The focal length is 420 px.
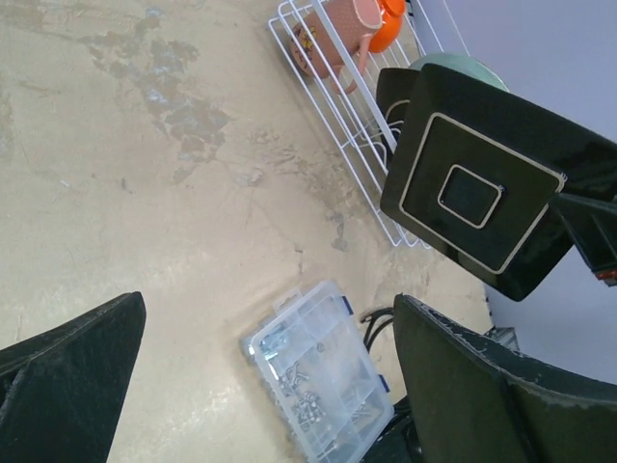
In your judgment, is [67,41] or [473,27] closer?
[67,41]

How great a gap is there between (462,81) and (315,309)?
0.29 meters

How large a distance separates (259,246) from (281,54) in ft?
0.91

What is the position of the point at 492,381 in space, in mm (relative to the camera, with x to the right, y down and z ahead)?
(34, 28, 79)

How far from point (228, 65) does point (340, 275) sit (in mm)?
312

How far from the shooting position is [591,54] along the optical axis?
691 millimetres

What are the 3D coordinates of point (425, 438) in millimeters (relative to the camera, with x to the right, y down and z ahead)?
(32, 57, 114)

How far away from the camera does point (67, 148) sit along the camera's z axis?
14.78 inches

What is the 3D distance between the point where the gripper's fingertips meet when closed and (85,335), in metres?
0.06

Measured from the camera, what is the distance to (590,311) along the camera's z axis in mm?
762

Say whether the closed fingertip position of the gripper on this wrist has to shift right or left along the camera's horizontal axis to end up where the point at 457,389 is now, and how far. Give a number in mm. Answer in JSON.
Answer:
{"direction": "right", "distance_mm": 48}

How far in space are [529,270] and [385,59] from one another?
0.47 m

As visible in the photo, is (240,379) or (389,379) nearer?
(240,379)

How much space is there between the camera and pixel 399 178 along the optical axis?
485 millimetres

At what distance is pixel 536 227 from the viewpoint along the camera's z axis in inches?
16.05

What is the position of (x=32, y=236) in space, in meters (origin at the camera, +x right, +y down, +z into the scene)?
(-0.239, 0.005, 0.345)

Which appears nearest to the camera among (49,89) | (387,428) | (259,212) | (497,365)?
(497,365)

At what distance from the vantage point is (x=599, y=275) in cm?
39.3

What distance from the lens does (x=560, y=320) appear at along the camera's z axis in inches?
31.59

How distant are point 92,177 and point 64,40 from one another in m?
0.14

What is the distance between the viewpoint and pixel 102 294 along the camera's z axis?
0.38 m

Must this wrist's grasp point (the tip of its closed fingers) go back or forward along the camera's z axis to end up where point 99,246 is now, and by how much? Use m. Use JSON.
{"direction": "forward", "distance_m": 0.233}

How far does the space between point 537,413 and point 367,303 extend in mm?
549

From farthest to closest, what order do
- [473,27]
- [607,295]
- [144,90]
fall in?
[473,27] → [607,295] → [144,90]

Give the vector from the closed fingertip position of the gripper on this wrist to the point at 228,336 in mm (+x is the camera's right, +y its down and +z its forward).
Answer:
(-74, 90, 304)

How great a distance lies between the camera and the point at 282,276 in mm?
515
